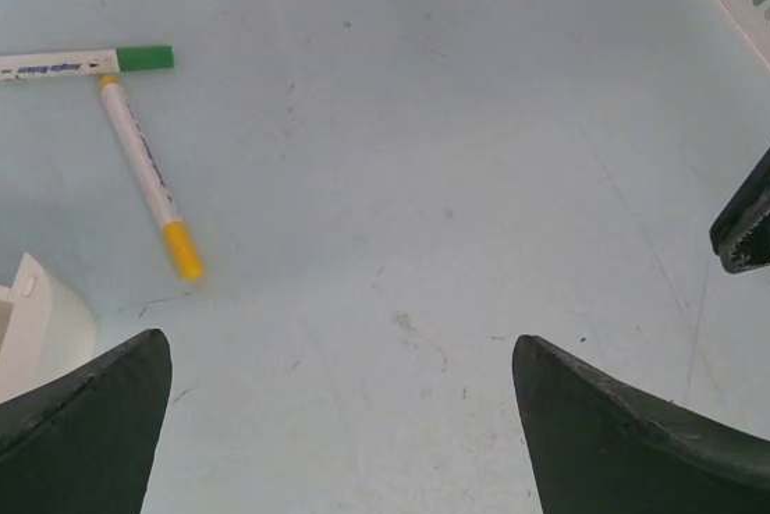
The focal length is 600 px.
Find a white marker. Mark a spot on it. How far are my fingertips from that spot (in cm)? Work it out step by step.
Where the fingertips would meet: at (337, 350), depth ≈ 14.9 cm
White marker: at (178, 241), depth ≈ 31.2 cm
Ahead = object depth − fingertip depth = 31.2 − 14.9 = 16.3 cm
Right of the fingertips ≈ -8.5 cm
Down from the fingertips ≈ -3.7 cm
Total distance = √(ahead² + right² + down²) = √(16.3² + (-8.5)² + (-3.7)²) = 18.8 cm
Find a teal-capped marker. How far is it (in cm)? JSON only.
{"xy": [92, 61], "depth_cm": 32.9}
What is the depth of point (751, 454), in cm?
7.6
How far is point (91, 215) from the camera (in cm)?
31.6
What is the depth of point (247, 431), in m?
0.303
